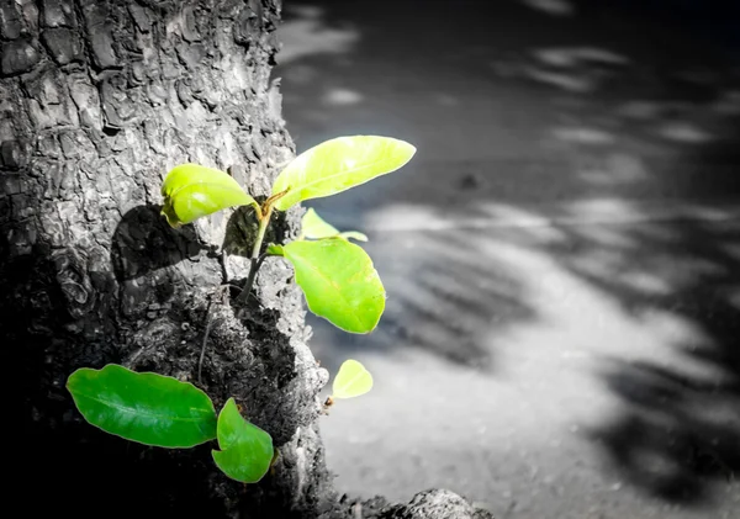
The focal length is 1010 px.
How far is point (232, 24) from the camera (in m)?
0.660
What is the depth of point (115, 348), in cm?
62.1
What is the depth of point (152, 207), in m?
0.624
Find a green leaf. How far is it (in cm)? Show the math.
Location: (143, 406)
Endpoints: (67, 385), (215, 425)
Apparent size = sqrt((215 - 67)^2 + (425 - 385)^2) = 153 px
True size: about 8.6 cm
Depth = focal length * true size / apparent size = 1010 * 8.6 / 153 = 56.8 cm
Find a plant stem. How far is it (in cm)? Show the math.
Location: (255, 255)
Endpoints: (243, 302), (270, 205)
Apparent size = sqrt((270 - 243)^2 + (302 - 205)^2) = 101 px
True size: about 6.3 cm
Depth = focal length * true size / apparent size = 1010 * 6.3 / 101 = 63.0 cm
